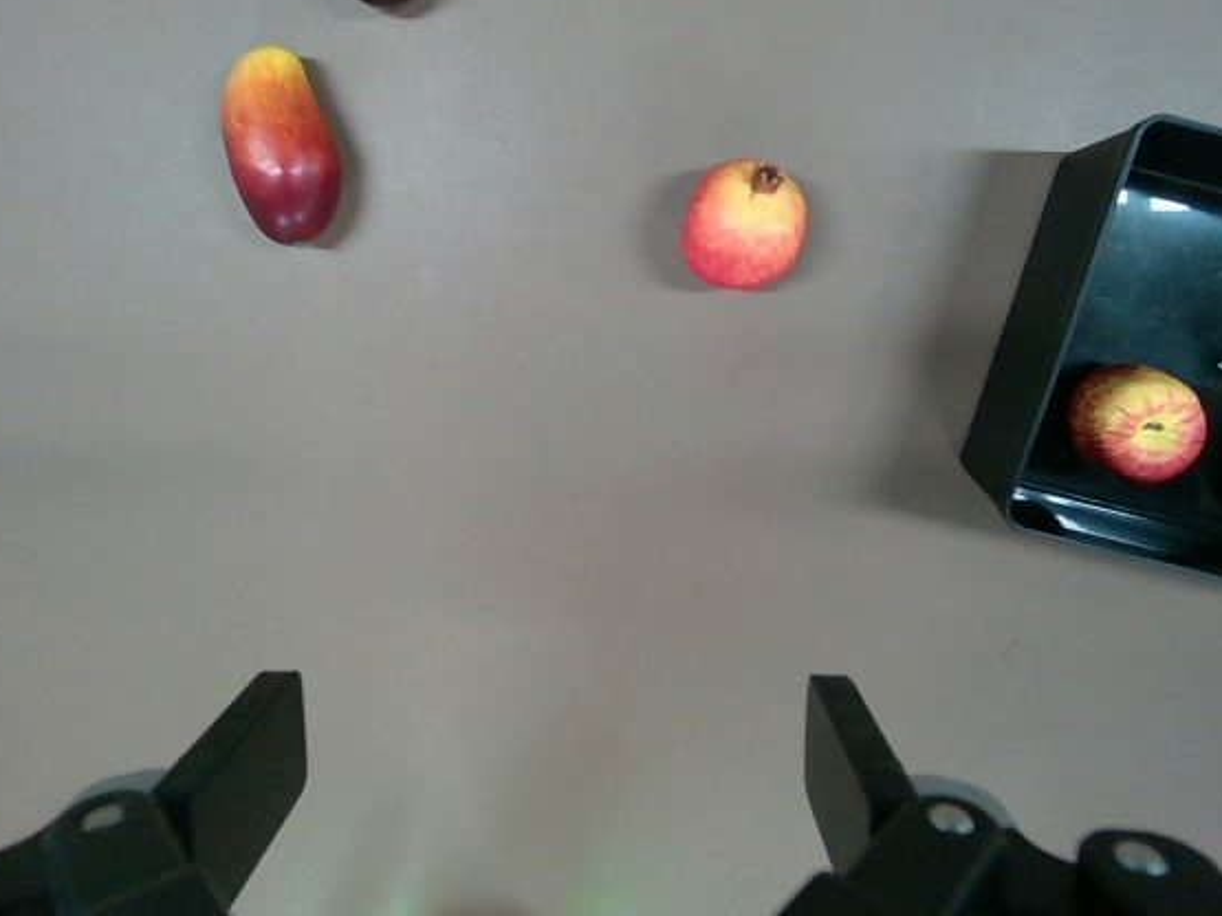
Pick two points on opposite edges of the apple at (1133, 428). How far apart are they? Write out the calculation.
Physical size ≈ 6.8 cm
Edges: (1112, 472), (1162, 372)
Size in the image = √((1162 - 1112)² + (472 - 372)²) = 112 px
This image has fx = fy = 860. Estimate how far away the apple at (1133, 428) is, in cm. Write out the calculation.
Depth = focal length × physical size / size in the image = 860 × 6.8 / 112 = 52.2 cm
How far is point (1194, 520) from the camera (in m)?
0.595
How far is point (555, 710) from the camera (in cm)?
64.1
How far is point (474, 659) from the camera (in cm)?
63.6
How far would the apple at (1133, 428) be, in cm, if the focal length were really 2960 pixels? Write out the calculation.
Depth = focal length × physical size / size in the image = 2960 × 6.8 / 112 = 179.7 cm
